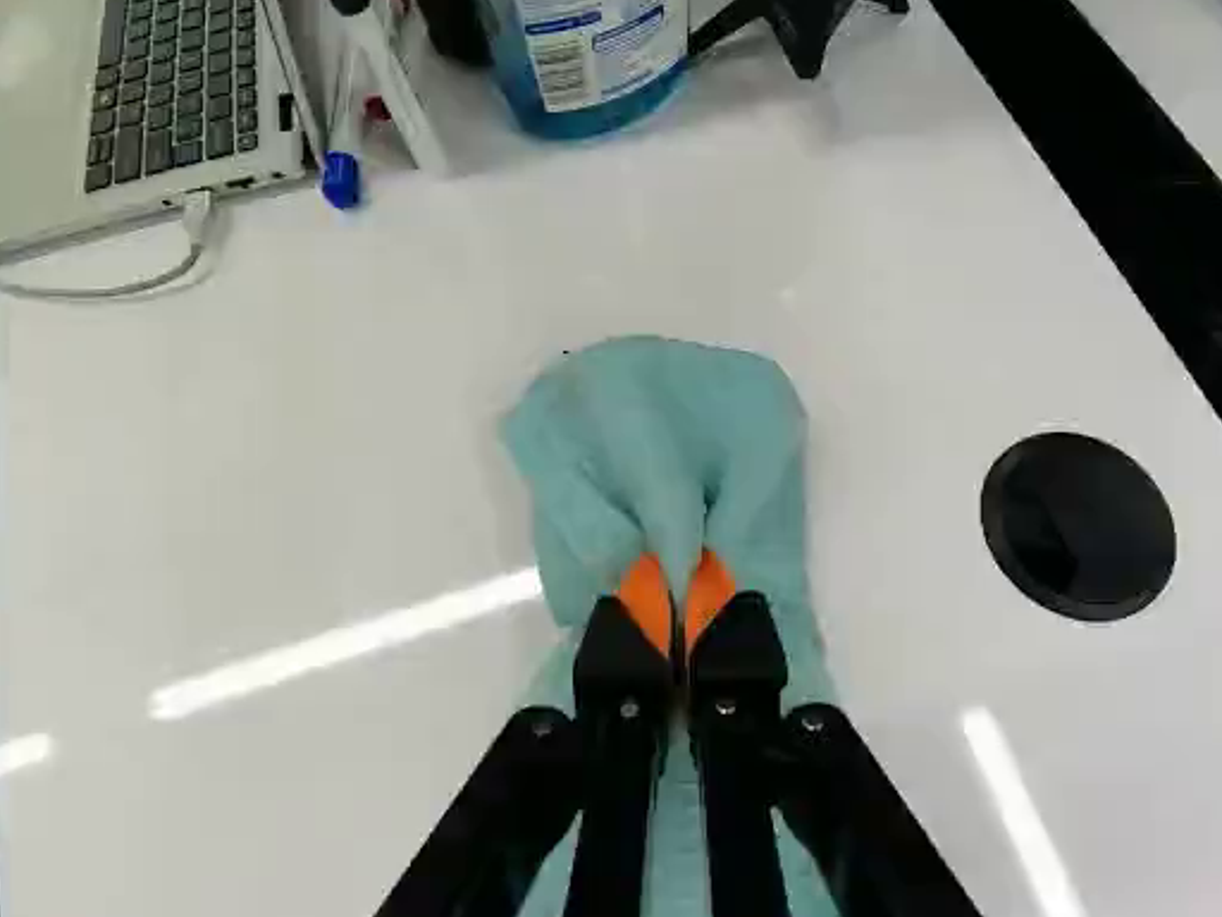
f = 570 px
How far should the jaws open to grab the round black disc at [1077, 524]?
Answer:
about 9.2 centimeters
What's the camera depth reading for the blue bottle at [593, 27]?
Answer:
about 27.9 centimeters
